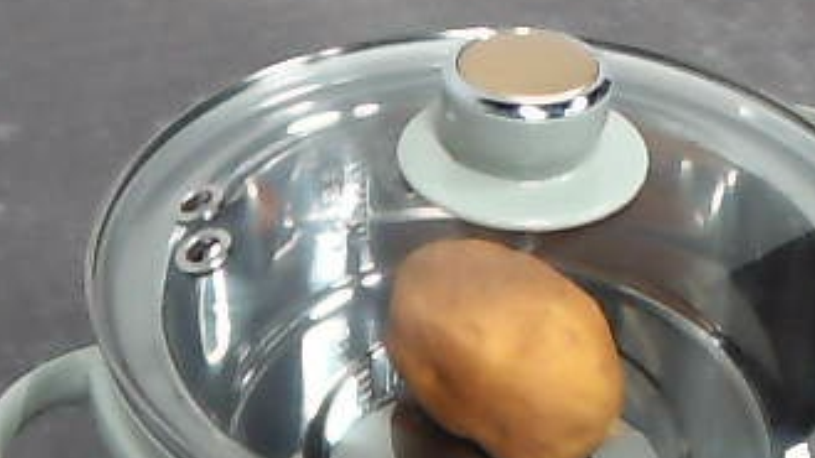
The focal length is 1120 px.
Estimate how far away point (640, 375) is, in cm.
42.8
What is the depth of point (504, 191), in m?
0.298
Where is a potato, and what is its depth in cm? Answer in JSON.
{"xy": [499, 345], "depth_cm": 34.9}
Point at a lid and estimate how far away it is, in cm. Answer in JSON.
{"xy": [746, 258], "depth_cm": 39.4}
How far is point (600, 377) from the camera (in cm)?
35.8
